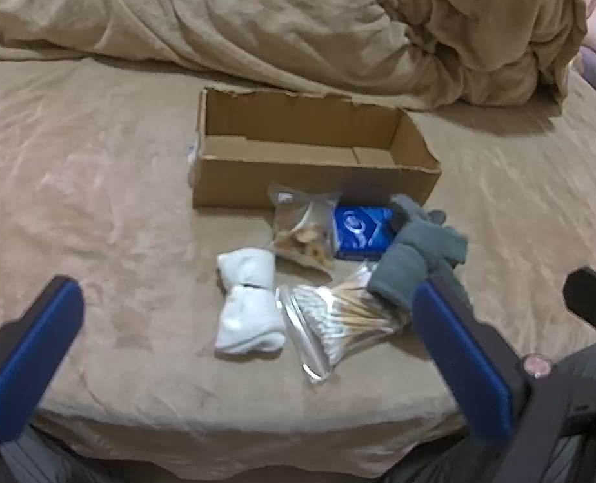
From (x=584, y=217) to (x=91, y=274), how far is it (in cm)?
68.1

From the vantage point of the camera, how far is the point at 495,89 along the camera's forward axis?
2.207 feet

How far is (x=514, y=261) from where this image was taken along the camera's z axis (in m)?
0.433

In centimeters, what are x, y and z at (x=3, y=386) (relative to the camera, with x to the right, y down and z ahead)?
(-6.1, 3.5, 6.5)

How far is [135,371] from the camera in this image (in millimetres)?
288

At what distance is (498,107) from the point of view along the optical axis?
2.321 ft

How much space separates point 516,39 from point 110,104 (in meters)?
0.632

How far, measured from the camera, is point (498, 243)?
0.448 m

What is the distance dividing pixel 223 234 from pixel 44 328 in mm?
290

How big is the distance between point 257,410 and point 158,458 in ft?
0.561

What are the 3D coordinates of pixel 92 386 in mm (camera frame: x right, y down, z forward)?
(-158, 124, 274)

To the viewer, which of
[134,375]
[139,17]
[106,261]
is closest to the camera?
[134,375]

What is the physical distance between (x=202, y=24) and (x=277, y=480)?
2.642 feet

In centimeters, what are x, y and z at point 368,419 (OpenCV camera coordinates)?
(6.6, 16.1, 32.8)

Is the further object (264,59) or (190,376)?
(264,59)

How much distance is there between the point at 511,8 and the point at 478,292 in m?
0.412

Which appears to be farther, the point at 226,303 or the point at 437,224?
the point at 437,224

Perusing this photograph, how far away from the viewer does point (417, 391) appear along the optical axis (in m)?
0.336

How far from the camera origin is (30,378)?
0.255 ft

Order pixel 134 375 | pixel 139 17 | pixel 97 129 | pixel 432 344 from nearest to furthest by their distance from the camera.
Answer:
1. pixel 432 344
2. pixel 134 375
3. pixel 97 129
4. pixel 139 17

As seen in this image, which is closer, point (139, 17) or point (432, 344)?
point (432, 344)

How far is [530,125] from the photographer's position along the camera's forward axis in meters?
0.693

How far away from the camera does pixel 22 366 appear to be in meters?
0.073
